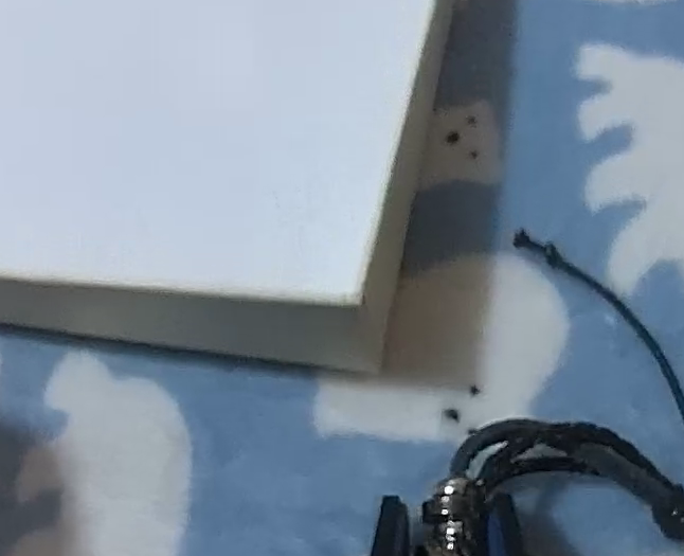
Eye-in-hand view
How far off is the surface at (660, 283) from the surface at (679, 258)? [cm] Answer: 1.0 centimetres
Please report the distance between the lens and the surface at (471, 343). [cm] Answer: 15.5 centimetres
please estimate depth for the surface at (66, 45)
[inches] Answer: 9.9 inches
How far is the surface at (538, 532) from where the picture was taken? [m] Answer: 0.129 metres
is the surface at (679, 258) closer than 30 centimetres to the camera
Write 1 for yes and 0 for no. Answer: 1
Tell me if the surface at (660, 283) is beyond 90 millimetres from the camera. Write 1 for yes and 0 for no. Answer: 1
